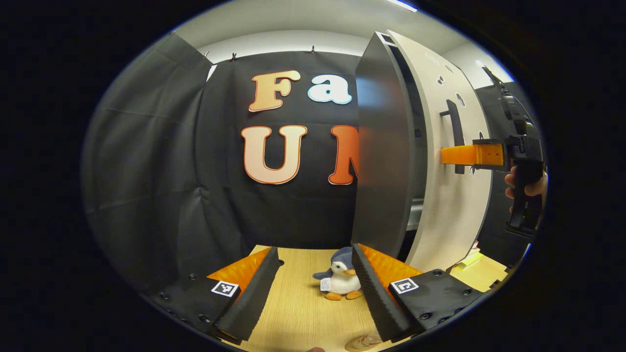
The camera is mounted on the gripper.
1. Let me know the depth of the spot at [251, 70]. Tell me briefly.
Around 27.7 inches.
2. For this image, is the camera closer to the spot at [388, 115] or not, when compared with the spot at [250, 110]? (Y/N)
Y
3. Who's closer to the camera, the spot at [399, 132] or the spot at [312, 219]? Tell me briefly.
I'd say the spot at [399, 132].
4. How far does the spot at [238, 217] lie from the point of view of this shot? Tell me briefly.
31.7 inches, roughly.
5. Depth to the spot at [295, 113], please. Tell me briefly.
28.2 inches, roughly.
